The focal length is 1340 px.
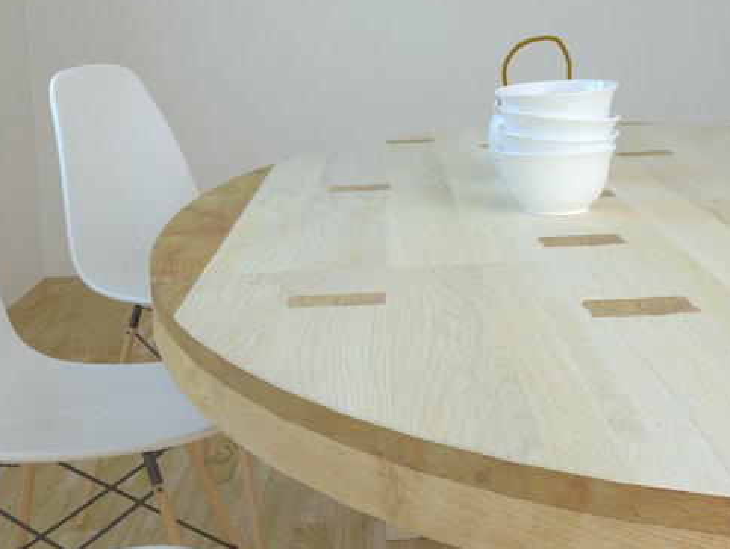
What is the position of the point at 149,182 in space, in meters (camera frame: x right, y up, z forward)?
(-0.46, 0.19, 2.82)

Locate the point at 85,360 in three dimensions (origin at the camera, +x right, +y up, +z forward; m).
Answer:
(-0.82, -0.25, 3.97)

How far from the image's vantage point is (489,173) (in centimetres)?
208

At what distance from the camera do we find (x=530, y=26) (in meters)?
5.02

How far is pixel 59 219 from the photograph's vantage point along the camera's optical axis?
5198 mm

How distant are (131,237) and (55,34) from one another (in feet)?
8.38

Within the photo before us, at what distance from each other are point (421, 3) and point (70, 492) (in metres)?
2.72

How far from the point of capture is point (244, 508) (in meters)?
2.75

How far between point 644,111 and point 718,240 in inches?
148

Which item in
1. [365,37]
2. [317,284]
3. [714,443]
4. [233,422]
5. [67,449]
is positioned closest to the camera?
[714,443]

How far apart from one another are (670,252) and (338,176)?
0.83 metres

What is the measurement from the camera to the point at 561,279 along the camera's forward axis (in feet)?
4.23

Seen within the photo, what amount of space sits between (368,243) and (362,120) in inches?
142

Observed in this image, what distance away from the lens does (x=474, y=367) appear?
1.00 m

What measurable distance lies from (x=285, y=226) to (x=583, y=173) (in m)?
0.37

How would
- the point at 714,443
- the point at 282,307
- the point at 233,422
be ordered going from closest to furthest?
the point at 714,443, the point at 233,422, the point at 282,307

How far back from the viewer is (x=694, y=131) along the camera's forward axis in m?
2.54

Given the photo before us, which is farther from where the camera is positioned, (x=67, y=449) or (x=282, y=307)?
(x=67, y=449)

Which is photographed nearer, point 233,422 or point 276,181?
point 233,422

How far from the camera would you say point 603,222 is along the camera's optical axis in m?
1.59

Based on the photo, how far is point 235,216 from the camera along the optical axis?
70.0 inches

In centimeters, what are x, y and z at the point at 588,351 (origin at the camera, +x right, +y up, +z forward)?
(17, -6, 103)

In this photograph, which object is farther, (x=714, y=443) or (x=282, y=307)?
(x=282, y=307)
